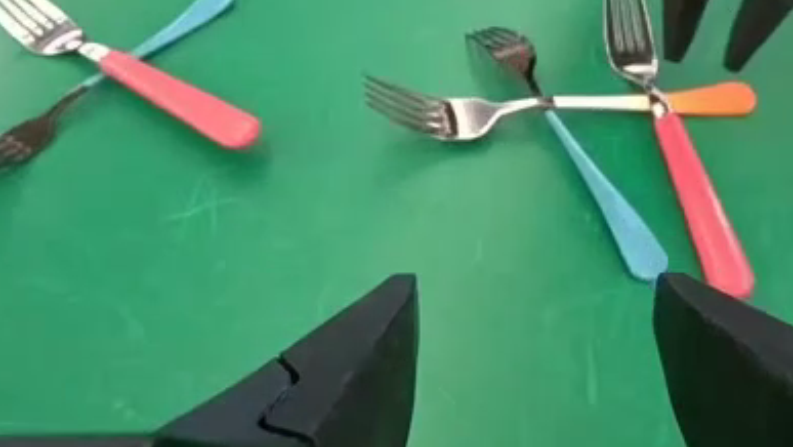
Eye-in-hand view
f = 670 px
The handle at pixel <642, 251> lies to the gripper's right.
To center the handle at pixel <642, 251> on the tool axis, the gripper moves 6 cm to the right and 7 cm down.
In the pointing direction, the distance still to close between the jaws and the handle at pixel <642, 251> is 16 cm.
